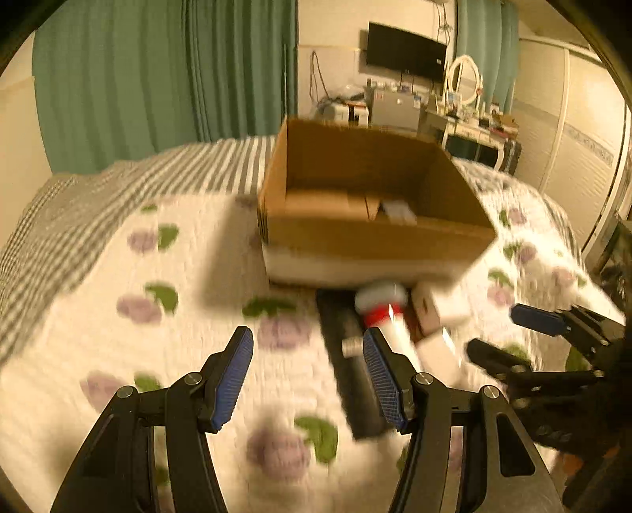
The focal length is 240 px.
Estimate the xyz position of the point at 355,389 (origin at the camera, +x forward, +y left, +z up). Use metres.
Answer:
(0.182, -0.040, -0.099)

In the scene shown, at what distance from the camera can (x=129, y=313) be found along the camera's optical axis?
0.185 m

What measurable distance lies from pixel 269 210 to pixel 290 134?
0.176 metres

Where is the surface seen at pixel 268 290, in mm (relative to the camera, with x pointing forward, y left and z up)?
(243, 39, -21)

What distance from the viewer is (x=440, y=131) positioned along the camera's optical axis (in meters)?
1.542

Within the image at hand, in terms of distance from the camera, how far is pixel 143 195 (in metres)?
0.306

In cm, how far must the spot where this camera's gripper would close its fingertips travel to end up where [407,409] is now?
7.4

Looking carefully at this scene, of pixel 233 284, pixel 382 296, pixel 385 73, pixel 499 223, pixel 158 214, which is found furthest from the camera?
pixel 385 73

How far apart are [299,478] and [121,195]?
1.458 feet

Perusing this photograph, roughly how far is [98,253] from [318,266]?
0.858 feet

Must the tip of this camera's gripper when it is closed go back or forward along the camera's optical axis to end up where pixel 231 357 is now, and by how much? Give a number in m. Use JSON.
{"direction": "back", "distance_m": 0.042}

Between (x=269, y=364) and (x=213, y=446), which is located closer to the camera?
(x=213, y=446)

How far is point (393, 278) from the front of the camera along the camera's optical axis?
0.717ft

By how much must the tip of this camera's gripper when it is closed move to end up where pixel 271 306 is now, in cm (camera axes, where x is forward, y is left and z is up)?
(10.1, 3.4, -0.1)

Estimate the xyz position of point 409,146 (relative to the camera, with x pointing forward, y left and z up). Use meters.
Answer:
(0.286, -0.143, 0.172)

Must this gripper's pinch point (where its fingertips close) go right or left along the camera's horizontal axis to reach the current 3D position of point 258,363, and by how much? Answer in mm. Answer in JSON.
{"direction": "left", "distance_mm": 40}

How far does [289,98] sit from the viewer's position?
1.697 metres

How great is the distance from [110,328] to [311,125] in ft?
1.046

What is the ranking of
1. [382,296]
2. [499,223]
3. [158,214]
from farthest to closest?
[499,223]
[158,214]
[382,296]

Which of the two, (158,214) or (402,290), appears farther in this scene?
(158,214)

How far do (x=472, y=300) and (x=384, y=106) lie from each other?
1.732m

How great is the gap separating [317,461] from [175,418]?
0.134 meters

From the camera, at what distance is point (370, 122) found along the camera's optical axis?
1.504 m

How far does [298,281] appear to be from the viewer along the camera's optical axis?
0.228m

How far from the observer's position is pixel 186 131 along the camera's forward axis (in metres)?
1.589

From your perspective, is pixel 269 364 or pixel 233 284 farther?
pixel 233 284

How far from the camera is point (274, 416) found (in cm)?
16.1
